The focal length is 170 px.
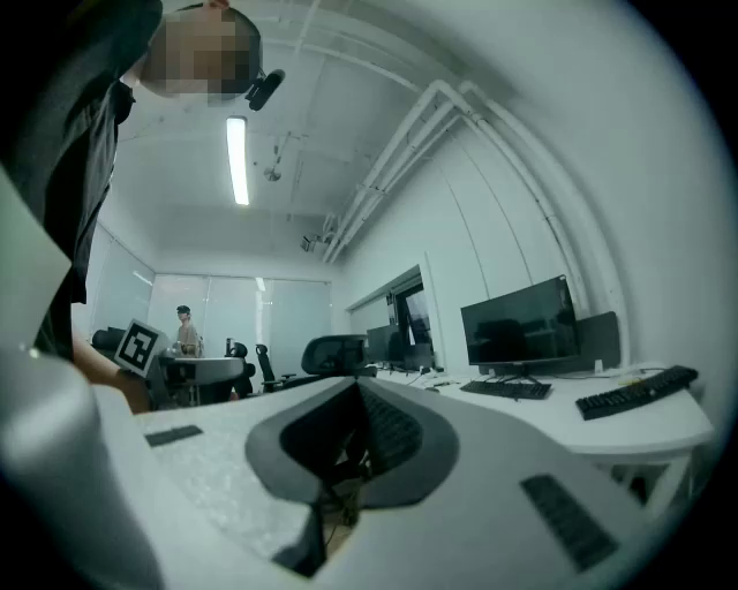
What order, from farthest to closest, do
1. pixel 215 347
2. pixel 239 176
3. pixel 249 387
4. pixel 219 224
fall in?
pixel 219 224 > pixel 215 347 > pixel 249 387 > pixel 239 176

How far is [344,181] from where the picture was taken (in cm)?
254.8

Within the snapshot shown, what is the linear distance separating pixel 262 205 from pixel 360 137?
7.106 ft

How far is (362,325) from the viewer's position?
3029 mm

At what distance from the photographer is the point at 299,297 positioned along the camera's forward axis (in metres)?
3.103

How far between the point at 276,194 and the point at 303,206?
0.562 metres

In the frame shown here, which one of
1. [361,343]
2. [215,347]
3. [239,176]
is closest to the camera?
[361,343]

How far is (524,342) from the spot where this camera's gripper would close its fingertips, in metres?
0.977

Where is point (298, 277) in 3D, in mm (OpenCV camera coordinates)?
(-1248, -312, 3182)

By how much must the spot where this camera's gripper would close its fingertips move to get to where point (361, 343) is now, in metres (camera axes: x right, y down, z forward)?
(-0.007, 0.200, 0.753)

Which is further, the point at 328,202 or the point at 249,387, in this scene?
the point at 328,202

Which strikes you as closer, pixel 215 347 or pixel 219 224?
pixel 215 347

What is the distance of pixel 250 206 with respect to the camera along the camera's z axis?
2.803 metres

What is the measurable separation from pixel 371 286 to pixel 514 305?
6.273ft

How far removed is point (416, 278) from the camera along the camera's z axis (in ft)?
6.390

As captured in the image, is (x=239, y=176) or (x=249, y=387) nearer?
(x=239, y=176)

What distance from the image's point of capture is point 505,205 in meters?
0.924

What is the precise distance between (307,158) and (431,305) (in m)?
2.566

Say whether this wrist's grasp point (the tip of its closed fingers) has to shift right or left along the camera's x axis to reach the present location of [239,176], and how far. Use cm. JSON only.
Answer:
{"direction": "left", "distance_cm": 136.3}

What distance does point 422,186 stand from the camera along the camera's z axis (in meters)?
1.647

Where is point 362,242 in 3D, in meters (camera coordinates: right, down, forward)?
(-0.027, -0.862, 2.881)

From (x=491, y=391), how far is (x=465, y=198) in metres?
1.374

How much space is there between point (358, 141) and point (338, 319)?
115.43 inches

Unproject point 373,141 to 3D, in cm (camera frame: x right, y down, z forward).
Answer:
(11.8, -202.9, 189.2)

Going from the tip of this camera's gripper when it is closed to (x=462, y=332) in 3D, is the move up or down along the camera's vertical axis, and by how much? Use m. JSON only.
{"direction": "down", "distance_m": 0.245}

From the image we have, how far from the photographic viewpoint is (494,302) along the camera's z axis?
2.713 feet

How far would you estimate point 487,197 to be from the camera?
1.042 metres
